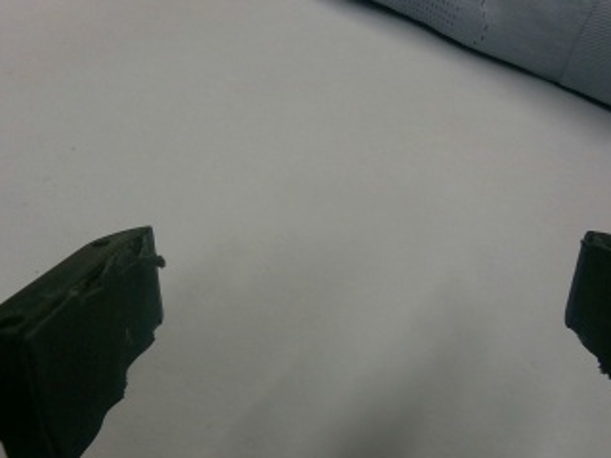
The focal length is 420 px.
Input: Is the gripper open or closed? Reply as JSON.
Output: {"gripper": "open"}
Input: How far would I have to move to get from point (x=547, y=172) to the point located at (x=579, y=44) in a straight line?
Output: roughly 0.082 m
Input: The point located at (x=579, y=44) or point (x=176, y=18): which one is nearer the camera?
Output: The point located at (x=579, y=44) is closest.
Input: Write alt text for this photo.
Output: Two dark, worn gripper fingers above a pale surface, with a grey-blue fabric-like item at the top right.
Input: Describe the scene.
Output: A plain, pale surface fills most of the view, with soft shadows near the bottom. Two dark gripper fingers with ragged edges come in from the left and right. A grey-blue, fabric-like item with small dotted marks is partly visible in the top right corner.
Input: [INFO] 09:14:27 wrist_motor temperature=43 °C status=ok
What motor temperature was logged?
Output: 43 °C
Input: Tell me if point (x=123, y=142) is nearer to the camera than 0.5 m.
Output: Yes
